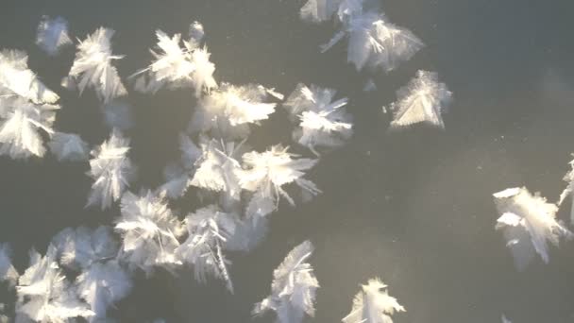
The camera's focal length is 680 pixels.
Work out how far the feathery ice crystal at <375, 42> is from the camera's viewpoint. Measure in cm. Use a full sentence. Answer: Relative to the camera, the feathery ice crystal at <375, 42> sits at a depth of 27.8 centimeters.
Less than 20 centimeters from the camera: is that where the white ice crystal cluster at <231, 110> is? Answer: no
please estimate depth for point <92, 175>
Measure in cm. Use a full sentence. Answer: From the viewpoint of this photo, point <92, 175> is 28.6 centimeters away.
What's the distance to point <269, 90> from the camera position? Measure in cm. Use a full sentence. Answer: From the viewpoint of this photo, point <269, 90> is 28.5 centimeters away.
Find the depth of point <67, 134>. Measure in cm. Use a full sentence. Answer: Along the camera's viewing axis, point <67, 134> is 28.6 centimeters out.
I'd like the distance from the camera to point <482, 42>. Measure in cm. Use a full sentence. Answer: The estimated depth of point <482, 42> from the camera is 28.4 centimeters.
